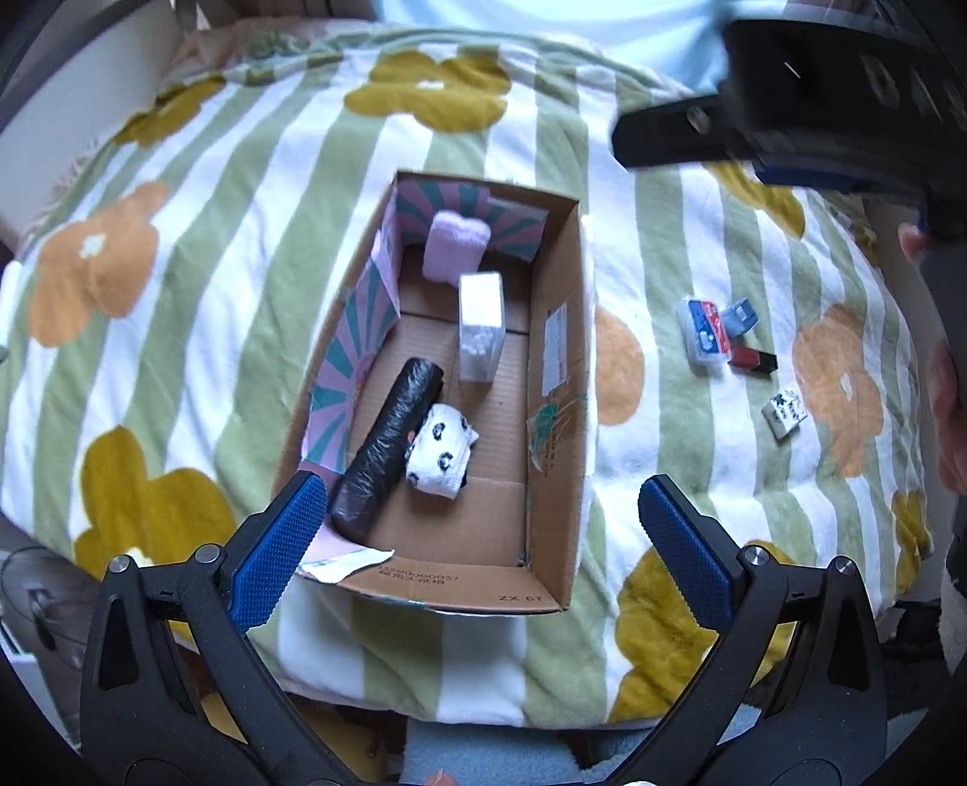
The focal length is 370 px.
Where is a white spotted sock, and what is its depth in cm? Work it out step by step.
Location: (440, 451)
Opposite edges: (428, 494), (455, 408)
Size in pixels = √((455 - 428)² + (494 - 408)²) = 90 px
Physical size ≈ 6.7 cm
Distance from the camera = focal length × physical size / size in pixels = 370 × 6.7 / 90 = 27.5 cm
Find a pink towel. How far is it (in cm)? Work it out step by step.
Location: (454, 254)
Opposite edges: (426, 241), (481, 258)
Size in pixels = √((481 - 426)² + (258 - 241)²) = 58 px
Physical size ≈ 5.0 cm
Distance from the camera = focal length × physical size / size in pixels = 370 × 5.0 / 58 = 31.9 cm
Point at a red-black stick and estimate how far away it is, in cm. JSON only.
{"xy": [753, 361], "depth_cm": 36.2}
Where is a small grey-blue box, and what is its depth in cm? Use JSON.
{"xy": [743, 316], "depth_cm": 35.9}
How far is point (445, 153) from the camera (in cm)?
39.2
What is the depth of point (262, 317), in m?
0.305
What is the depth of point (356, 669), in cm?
20.7
